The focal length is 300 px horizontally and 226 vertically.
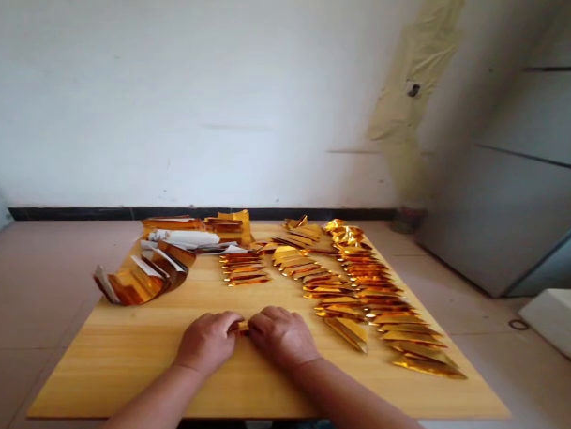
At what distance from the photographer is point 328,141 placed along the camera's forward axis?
1.746 metres

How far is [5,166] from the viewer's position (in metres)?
1.444

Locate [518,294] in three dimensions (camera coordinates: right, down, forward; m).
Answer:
(1.021, 0.479, 1.438)

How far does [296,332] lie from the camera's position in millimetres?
399

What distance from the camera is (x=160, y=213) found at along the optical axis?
1.722m

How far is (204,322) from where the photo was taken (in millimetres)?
389

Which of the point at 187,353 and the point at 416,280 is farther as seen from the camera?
the point at 416,280

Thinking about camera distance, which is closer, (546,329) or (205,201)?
(546,329)

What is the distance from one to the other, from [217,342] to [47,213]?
6.119 ft

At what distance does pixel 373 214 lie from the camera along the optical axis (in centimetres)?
204.2

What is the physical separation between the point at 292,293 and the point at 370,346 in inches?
6.76

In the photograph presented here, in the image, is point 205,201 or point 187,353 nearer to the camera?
point 187,353

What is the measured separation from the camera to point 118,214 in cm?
167.6

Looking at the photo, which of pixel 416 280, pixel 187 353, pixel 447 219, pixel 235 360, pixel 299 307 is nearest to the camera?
pixel 187 353

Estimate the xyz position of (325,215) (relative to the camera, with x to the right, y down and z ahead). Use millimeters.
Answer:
(263, 14, 2077)

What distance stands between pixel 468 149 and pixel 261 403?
5.308ft

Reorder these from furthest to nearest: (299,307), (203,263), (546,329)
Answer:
(546,329) > (203,263) > (299,307)

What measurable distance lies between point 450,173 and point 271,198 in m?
0.943

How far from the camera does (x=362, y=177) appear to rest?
1919 mm

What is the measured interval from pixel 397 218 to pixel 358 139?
731 millimetres

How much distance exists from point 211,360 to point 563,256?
1.455m

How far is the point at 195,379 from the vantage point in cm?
32.6

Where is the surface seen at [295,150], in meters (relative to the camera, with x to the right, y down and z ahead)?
(0.046, -0.476, 1.757)
